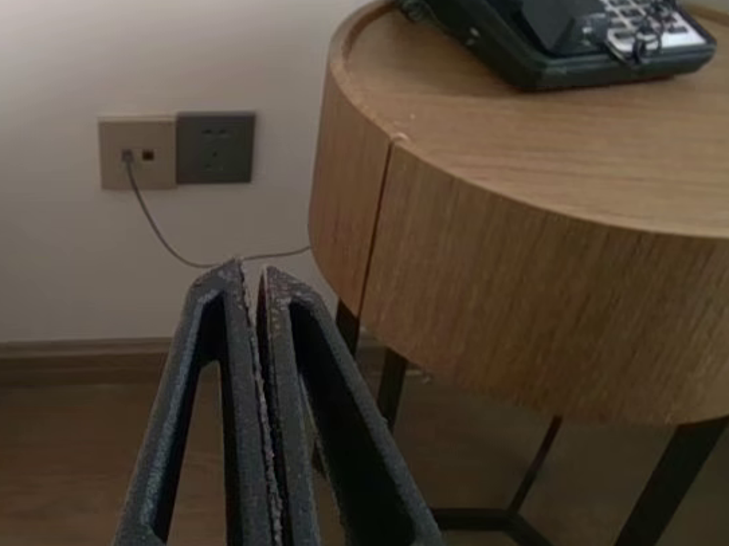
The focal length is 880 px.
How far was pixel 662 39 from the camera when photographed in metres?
0.687

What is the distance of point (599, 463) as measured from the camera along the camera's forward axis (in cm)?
120.7

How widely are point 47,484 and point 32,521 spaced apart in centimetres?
5.4

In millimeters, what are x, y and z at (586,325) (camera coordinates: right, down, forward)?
(133, 34, 578)

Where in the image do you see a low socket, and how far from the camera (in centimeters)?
(189, 150), 97.6 centimeters

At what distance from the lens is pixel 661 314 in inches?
22.34

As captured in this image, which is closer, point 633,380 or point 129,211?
point 633,380

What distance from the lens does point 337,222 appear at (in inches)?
26.62

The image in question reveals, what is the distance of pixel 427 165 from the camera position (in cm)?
57.4

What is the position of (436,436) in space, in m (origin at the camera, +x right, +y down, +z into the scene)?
(0.092, 0.224, 1.216)

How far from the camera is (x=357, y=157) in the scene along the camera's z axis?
63.0 cm

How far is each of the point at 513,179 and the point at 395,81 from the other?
0.141 meters

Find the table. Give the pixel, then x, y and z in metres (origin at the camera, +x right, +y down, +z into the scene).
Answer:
[610,176], at (0.148, -0.059, 0.588)

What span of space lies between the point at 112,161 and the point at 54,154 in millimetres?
65

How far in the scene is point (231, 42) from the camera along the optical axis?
35.86 inches

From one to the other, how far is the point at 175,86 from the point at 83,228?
0.219 m

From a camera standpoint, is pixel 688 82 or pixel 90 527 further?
pixel 90 527

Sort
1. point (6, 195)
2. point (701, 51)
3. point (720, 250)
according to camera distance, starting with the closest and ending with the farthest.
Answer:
point (720, 250), point (701, 51), point (6, 195)

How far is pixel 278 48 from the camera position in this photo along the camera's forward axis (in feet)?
3.054
